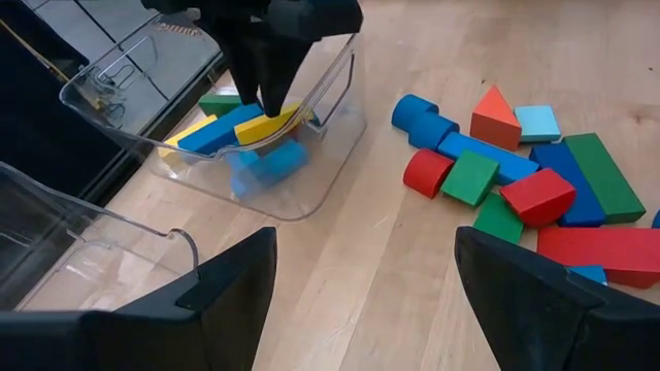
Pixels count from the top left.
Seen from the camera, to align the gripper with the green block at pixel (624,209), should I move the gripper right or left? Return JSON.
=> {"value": "right"}
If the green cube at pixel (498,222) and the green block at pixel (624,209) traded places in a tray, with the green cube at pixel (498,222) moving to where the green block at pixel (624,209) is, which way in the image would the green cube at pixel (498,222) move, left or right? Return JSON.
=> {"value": "right"}
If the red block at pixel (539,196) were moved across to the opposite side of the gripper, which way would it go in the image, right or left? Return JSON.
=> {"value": "left"}
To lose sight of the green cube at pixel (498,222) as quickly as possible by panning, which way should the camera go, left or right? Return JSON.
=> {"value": "left"}
